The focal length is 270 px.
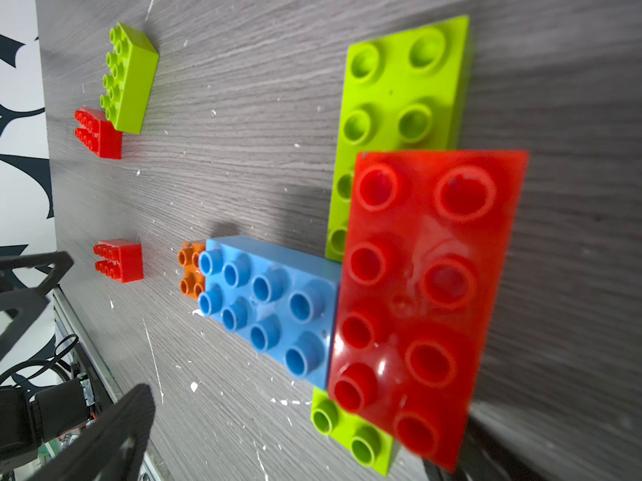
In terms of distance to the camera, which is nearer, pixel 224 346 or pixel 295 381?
pixel 295 381

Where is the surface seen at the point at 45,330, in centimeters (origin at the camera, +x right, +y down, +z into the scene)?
(-67.1, 20.6, 57.4)

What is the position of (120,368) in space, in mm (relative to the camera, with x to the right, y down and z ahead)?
(-259, 155, 316)

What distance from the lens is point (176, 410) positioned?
0.751ft

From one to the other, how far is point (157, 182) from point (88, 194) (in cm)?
21.8

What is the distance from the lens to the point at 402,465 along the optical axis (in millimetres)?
111

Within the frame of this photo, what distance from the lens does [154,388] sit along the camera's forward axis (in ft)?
0.834

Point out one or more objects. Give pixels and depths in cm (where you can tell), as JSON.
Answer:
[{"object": "top red brick", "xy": [425, 300]}, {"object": "blue brick", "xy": [270, 300], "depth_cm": 8.6}, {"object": "lime brick", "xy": [396, 95], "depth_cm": 7.8}]

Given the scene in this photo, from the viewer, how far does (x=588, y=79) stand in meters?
0.074

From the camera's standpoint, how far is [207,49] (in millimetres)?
153

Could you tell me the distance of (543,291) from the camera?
0.083 meters

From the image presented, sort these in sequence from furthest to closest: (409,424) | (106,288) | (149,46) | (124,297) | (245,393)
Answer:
(106,288), (124,297), (149,46), (245,393), (409,424)

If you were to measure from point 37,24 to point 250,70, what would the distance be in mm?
649

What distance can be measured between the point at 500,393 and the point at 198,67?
20.8 centimetres

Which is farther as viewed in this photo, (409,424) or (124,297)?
(124,297)

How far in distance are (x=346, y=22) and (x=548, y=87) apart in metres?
0.069

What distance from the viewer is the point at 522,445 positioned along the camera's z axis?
8.9 cm

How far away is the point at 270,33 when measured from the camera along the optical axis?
0.412ft
